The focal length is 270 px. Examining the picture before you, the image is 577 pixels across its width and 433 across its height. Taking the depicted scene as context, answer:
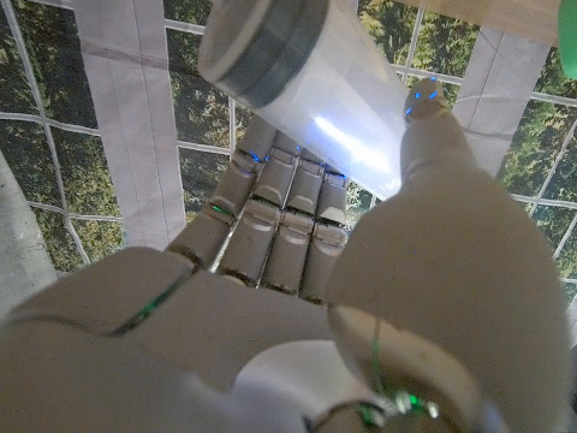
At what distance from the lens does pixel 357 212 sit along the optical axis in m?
0.637

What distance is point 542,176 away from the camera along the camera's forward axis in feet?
1.829

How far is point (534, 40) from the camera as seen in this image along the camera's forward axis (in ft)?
1.461

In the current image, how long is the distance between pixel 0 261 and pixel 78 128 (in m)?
0.386

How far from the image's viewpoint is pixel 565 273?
65.2 cm

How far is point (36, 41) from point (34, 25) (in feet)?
0.075

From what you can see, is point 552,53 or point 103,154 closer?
point 552,53

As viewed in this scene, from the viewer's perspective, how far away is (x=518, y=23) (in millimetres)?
387

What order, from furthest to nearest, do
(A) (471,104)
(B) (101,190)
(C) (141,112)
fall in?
(B) (101,190)
(C) (141,112)
(A) (471,104)

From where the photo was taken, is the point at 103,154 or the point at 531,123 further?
the point at 103,154

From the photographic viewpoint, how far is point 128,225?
71.9 centimetres

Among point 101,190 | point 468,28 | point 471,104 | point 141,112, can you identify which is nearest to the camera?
point 468,28

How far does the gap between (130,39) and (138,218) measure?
0.357 metres

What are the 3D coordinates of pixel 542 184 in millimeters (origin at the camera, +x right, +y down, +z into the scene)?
(591, -69, 565)

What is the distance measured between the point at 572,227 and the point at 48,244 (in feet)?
4.441

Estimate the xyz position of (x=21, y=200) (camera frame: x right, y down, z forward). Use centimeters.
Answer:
(-64.1, -3.4, 73.1)

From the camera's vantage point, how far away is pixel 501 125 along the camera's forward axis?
523 millimetres

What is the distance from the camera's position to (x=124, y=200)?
0.685 metres

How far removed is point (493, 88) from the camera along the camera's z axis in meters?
0.497

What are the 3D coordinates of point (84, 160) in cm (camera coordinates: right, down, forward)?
(-44.3, -11.2, 65.1)

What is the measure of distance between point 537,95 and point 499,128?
0.272ft

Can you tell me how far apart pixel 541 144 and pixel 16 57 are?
1.061m
